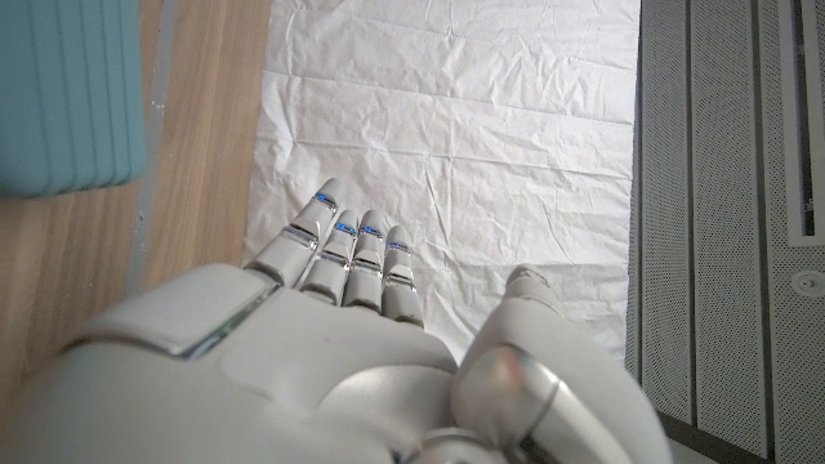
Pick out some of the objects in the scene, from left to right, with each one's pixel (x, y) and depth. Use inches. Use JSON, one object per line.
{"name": "white crumpled cloth", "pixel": [499, 134], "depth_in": 23.8}
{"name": "gray perforated metal panel", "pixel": [665, 348], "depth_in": 48.1}
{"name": "gray perforated metal panel", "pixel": [730, 382], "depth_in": 40.3}

